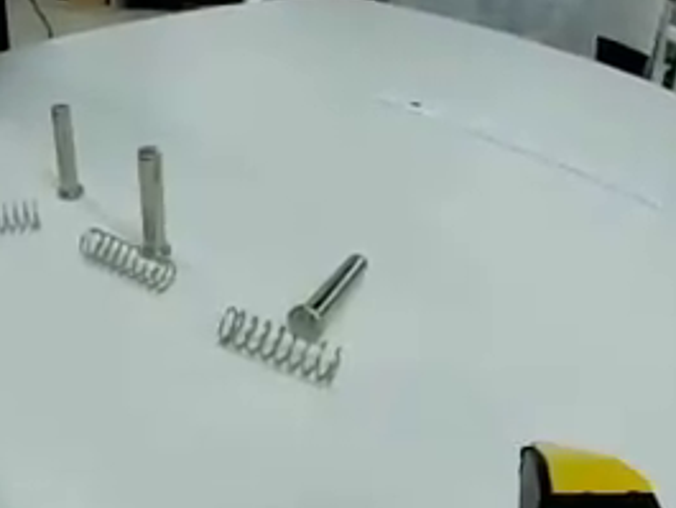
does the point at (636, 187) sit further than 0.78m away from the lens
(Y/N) N.
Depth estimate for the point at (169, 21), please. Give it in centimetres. Approx. 74.5cm.
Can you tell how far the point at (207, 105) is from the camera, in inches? Approx. 17.9in.
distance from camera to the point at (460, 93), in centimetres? Approx. 57.5cm.
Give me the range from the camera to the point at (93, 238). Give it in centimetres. Approx. 26.8cm.
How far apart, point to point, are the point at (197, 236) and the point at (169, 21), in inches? Approx. 23.6in.
